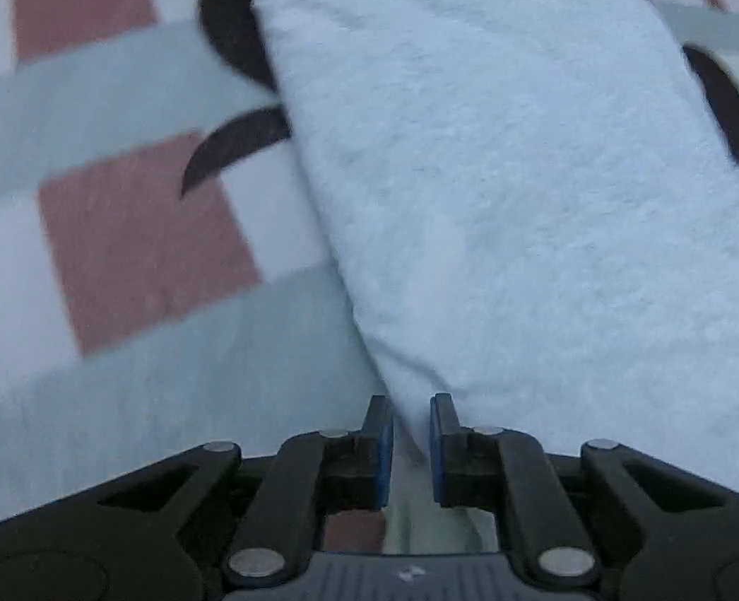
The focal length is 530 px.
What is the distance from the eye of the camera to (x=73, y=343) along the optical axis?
14.8cm

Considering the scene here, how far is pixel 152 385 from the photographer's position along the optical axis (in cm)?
15.4

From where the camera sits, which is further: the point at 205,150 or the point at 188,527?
the point at 205,150

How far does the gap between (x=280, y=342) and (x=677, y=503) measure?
13.2 centimetres

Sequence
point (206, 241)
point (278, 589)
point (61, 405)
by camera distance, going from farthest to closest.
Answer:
point (206, 241), point (61, 405), point (278, 589)

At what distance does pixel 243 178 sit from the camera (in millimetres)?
193

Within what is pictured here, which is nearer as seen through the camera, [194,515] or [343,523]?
[194,515]

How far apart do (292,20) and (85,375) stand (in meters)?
0.165

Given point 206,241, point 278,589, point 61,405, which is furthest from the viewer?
point 206,241

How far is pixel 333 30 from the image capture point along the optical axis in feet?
0.695

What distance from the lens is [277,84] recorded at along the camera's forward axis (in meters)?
0.215

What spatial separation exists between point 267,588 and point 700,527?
0.059m

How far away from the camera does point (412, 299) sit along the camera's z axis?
0.572ft

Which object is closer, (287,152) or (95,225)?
(95,225)

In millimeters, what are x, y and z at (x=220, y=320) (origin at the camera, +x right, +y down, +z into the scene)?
(-50, 7, 171)

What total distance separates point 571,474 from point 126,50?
0.743 ft

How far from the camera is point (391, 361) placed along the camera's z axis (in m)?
0.165

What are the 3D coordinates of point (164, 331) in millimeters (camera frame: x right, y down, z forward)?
(-66, 10, 162)

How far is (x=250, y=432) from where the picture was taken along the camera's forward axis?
0.527 feet

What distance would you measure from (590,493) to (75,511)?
85 millimetres

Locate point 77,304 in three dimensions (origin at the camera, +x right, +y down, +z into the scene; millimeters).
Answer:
(-95, 1, 153)

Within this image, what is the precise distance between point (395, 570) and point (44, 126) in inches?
7.71

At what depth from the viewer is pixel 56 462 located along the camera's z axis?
0.436 feet
